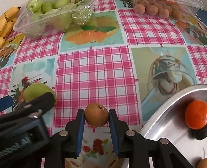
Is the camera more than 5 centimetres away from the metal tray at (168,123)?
yes
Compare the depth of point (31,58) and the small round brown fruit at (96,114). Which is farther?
Point (31,58), it's more distant.
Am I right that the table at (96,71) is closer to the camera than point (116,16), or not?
yes
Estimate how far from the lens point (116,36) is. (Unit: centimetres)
Depth: 19 centimetres.
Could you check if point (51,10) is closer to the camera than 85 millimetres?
no
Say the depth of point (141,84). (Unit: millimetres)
Roughly 157 millimetres from the viewpoint.
